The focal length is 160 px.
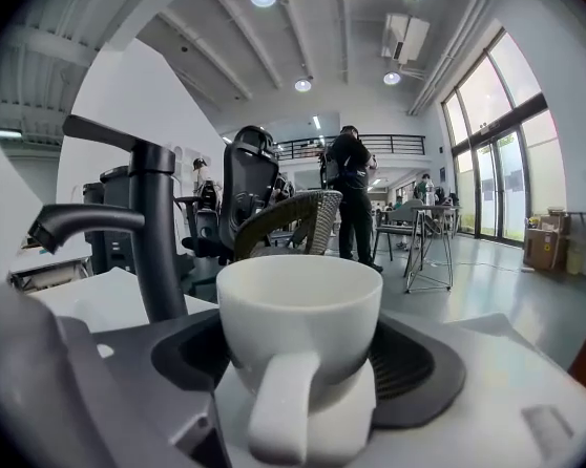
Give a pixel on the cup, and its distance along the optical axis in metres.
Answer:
[298, 319], 0.049 metres

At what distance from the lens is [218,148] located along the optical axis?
3.40m

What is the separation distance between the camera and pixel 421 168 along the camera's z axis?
14.441 ft

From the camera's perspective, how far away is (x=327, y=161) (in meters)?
1.50

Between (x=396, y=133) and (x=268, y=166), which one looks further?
(x=396, y=133)

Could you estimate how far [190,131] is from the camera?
254.5cm

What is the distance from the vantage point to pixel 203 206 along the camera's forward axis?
2.00 m

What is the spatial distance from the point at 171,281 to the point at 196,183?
2313 millimetres

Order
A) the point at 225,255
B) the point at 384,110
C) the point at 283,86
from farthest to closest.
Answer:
1. the point at 283,86
2. the point at 384,110
3. the point at 225,255

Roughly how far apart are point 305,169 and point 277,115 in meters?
2.63

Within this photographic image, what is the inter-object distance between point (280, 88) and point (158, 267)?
7754mm

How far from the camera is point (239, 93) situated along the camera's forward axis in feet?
16.91

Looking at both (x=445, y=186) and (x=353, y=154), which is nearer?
(x=353, y=154)

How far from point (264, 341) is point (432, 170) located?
6.59m

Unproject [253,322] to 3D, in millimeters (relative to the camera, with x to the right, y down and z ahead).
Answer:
(-14, 32, 53)

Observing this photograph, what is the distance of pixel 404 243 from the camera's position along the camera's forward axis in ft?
8.04

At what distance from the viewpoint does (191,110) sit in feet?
8.08

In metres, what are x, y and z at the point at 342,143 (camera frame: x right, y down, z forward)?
(0.470, -0.875, 1.357)
